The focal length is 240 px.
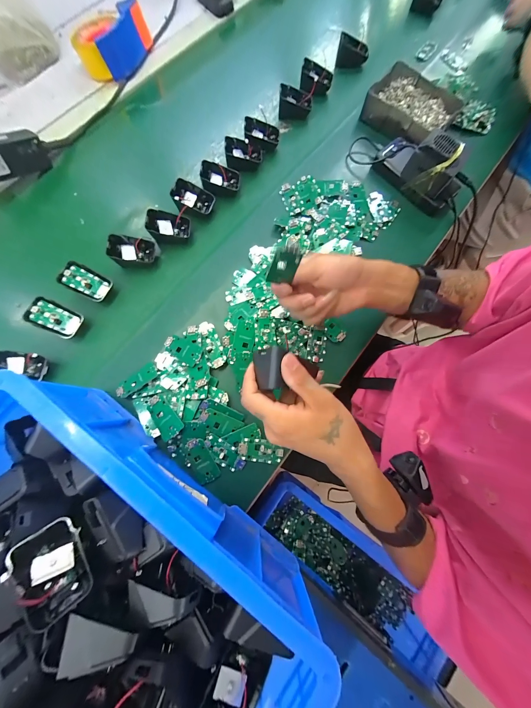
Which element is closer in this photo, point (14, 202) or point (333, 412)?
point (333, 412)

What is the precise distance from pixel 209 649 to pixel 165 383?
0.274 m

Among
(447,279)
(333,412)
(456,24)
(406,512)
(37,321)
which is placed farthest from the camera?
(456,24)

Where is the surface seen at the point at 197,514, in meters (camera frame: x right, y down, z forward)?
(-0.065, 0.152, 0.231)

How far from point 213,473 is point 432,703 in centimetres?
48.0

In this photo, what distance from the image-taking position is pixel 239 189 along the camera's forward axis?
1.474 feet

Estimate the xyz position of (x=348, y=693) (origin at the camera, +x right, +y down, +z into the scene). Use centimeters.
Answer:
(14.5, 59.2, 42.6)

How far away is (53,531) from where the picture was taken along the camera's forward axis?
0.227 metres

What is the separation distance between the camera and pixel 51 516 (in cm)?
23.2

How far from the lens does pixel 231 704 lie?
22.3cm

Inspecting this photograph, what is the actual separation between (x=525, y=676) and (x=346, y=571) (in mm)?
464

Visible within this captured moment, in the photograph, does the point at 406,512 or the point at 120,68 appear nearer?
the point at 406,512

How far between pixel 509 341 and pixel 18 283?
3.007 feet

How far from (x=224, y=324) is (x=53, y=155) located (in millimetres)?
482

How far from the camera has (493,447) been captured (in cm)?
24.1

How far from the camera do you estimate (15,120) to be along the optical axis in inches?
20.83

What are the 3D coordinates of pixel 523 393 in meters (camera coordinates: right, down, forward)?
(0.238, 0.036, 0.225)

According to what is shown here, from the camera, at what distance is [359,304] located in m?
0.311

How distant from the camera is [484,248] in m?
0.690

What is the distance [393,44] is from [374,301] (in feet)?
2.811

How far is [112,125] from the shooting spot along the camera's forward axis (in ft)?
1.724

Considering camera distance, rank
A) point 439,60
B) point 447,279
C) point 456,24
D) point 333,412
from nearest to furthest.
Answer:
point 333,412 → point 447,279 → point 439,60 → point 456,24

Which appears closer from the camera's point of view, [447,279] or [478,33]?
[447,279]
